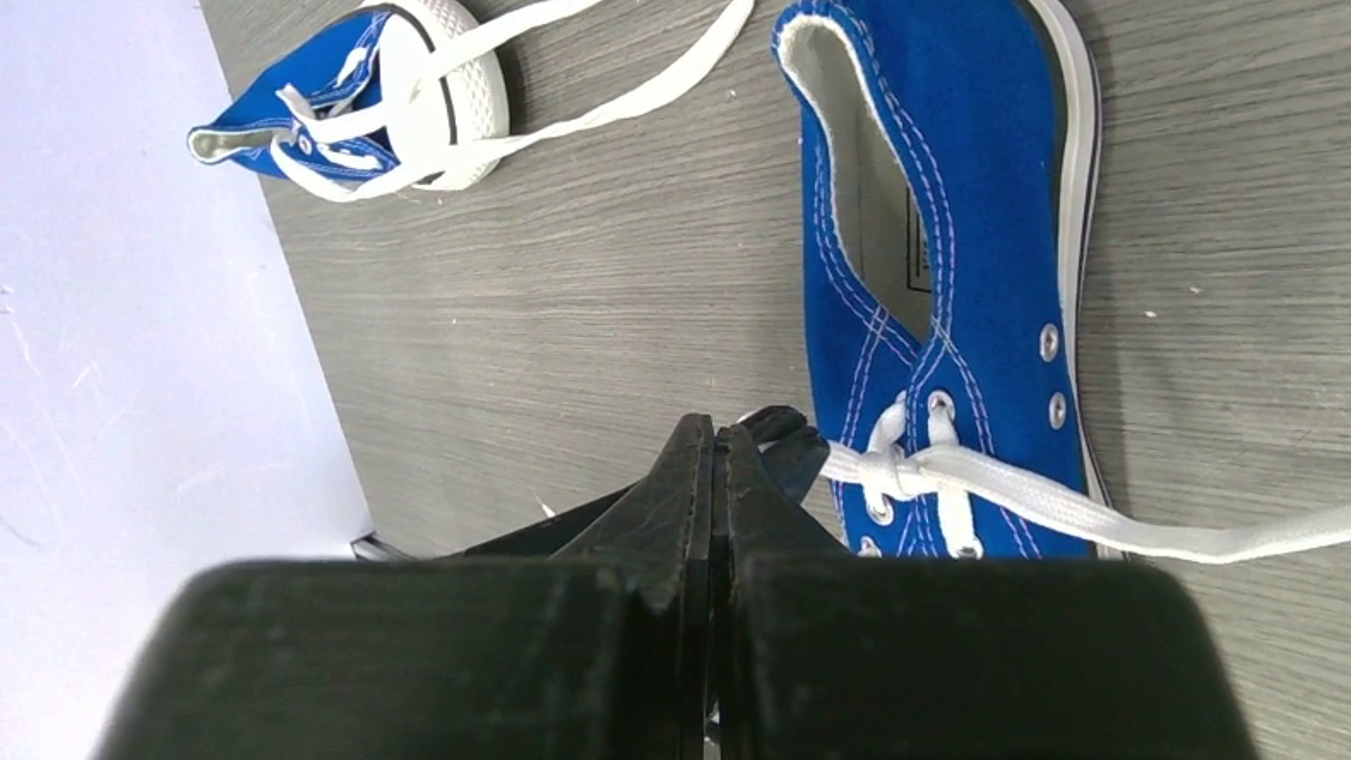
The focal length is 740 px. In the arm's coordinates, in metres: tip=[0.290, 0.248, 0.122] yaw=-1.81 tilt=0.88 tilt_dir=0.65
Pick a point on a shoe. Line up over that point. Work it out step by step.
Shoe: pixel (935, 60)
Going straight down, the gripper lands at: (889, 353)
Offset right in the picture ≈ 0.015 m
Offset up in the picture ≈ 0.072 m
Picture right, in the arm's axes = (cos(yaw), sin(yaw)) = (cos(-1.81), sin(-1.81)) = (-0.237, -0.972)
Picture up, in the arm's axes = (-sin(yaw), cos(yaw)) = (0.972, -0.237)
Move = offset right × picture right + offset up × picture up = 0.015 × (-0.237, -0.972) + 0.072 × (0.972, -0.237) = (0.066, -0.032) m
New position = tip + move = (0.290, 0.248) + (0.066, -0.032) = (0.356, 0.216) m
Length of the move = √(0.066² + (-0.032)²) = 0.073 m
Lined up to begin with (within 0.02 m)? 0.073 ≥ 0.02, so no
